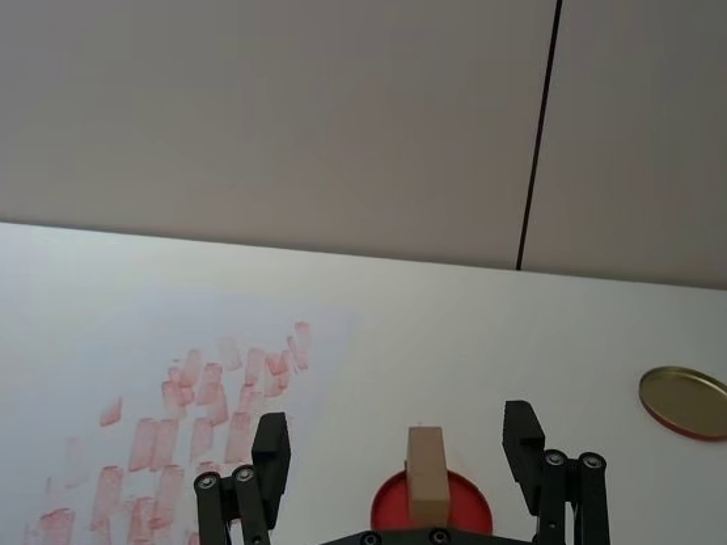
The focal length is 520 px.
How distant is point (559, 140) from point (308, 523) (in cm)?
34.0

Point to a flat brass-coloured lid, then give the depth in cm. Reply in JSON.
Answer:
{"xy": [694, 402], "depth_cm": 33.7}

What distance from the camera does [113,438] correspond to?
329mm

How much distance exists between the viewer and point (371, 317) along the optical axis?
424 millimetres

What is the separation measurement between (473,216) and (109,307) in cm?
32.7

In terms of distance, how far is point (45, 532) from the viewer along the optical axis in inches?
10.91

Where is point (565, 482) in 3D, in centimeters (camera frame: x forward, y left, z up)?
(13.8, -5.6, -5.8)

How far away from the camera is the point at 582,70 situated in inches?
15.25

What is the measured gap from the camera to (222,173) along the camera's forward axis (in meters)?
0.506

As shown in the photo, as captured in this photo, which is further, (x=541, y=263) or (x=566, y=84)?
(x=541, y=263)

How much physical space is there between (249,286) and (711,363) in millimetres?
377

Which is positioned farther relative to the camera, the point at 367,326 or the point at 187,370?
the point at 367,326

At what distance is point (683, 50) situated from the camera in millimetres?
365

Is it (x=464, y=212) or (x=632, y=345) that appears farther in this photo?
(x=464, y=212)

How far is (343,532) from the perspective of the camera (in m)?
0.273

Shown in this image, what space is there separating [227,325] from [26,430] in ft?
0.492

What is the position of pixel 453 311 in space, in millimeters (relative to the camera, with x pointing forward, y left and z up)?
(429, -76, -32)

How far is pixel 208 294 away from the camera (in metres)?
0.457
